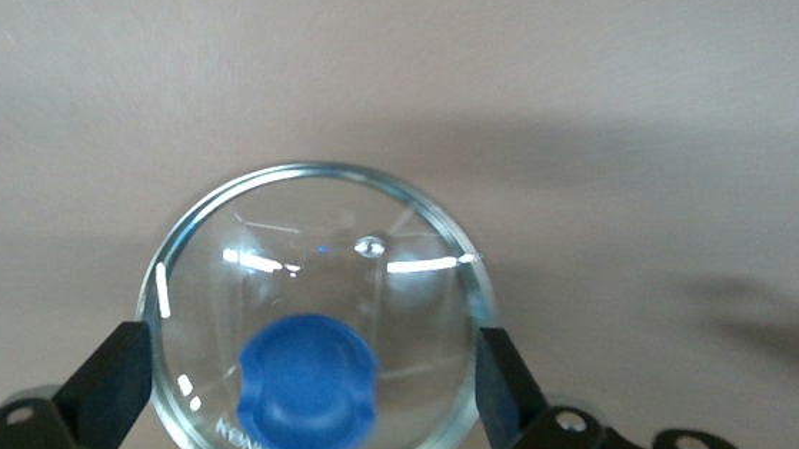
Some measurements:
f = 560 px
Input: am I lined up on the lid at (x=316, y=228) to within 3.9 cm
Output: Yes
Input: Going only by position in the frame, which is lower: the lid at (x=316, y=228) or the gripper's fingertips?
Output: The gripper's fingertips
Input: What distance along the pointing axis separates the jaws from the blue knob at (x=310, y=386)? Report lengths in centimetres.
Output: 4.6
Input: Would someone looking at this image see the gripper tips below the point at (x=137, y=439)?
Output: No
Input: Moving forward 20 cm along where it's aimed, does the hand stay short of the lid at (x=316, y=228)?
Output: No
